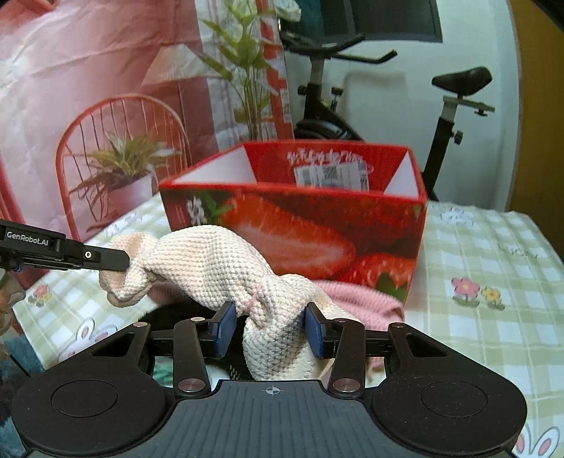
Distance of the red strawberry box at (317, 229) from the lens, in centimetres? Roughly is fine. Digits only.
25
Estimate the camera's range to the knit at (219, 261). Measure in centimetres. Roughly is fine. Digits only.
15
hey which is further back, the spot at pixel (102, 57) or the spot at pixel (198, 152)
spot at pixel (198, 152)
between the spot at pixel (287, 310) and the spot at pixel (220, 135) which is further from camera
spot at pixel (220, 135)
